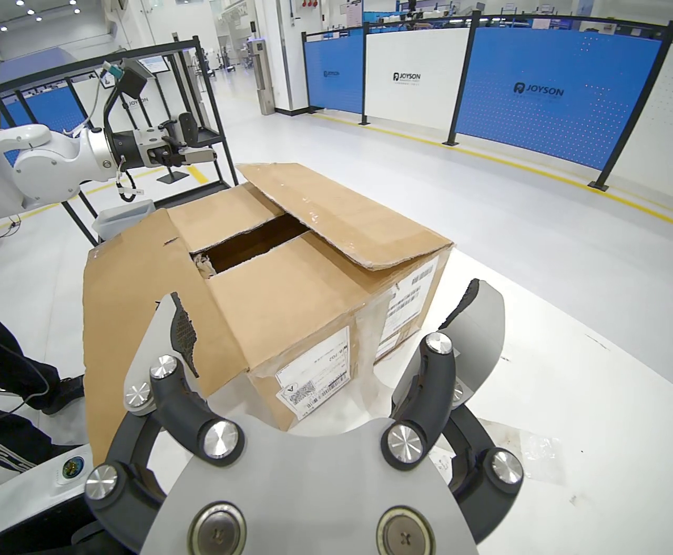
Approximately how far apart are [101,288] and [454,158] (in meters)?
3.013

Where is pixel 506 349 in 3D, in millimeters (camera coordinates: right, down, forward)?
(257, 108, 333)

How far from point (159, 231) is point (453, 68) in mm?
3410

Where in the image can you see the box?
(315, 273)

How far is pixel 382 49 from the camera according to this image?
9.887 ft

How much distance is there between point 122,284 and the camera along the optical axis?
0.263 meters

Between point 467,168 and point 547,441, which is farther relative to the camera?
point 467,168

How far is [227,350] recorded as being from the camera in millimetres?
190

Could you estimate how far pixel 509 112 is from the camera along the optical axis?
224.5 cm

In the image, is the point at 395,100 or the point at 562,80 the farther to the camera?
the point at 395,100

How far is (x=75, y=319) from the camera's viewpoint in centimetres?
135.4

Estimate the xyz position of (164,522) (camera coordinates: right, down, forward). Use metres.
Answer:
(-0.030, 0.049, 0.046)

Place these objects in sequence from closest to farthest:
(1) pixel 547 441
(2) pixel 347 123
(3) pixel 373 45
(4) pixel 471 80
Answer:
(1) pixel 547 441, (4) pixel 471 80, (3) pixel 373 45, (2) pixel 347 123

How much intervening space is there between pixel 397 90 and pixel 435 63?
0.595 m

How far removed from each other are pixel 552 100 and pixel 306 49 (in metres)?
3.868

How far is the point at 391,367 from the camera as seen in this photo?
1.082 ft

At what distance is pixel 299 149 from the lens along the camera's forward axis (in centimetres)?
305.0

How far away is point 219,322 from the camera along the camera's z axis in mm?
207
